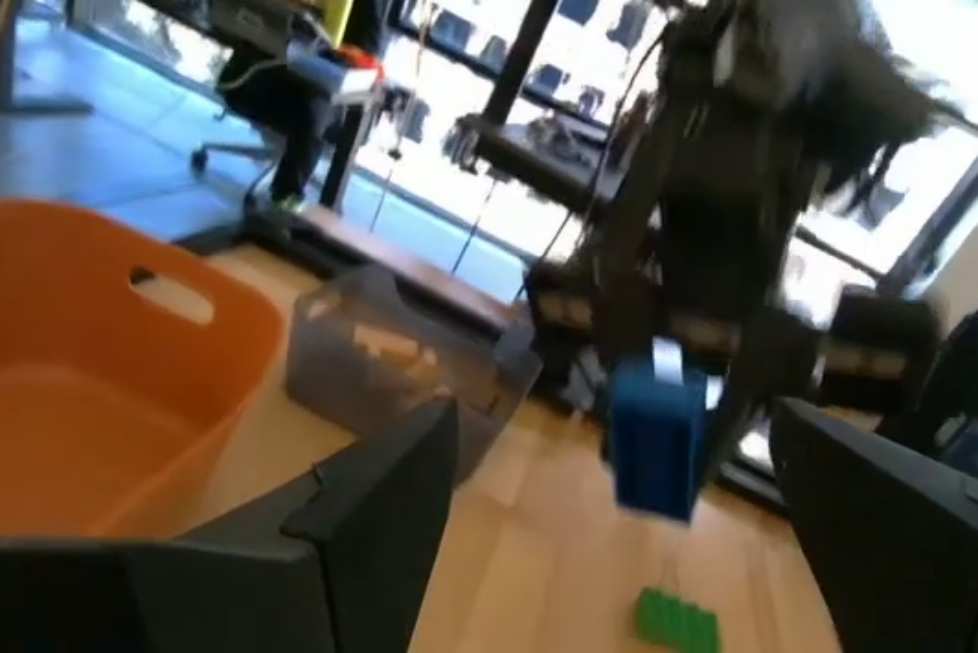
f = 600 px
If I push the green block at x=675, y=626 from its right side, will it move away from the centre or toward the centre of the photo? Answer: toward the centre
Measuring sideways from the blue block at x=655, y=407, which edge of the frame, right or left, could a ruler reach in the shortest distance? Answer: right
